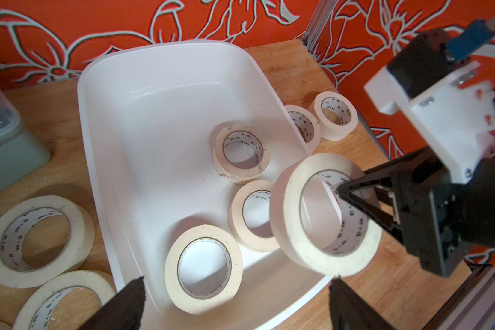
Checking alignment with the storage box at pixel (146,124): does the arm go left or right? I'd say left.
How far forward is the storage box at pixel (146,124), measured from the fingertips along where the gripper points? 34.8cm more.
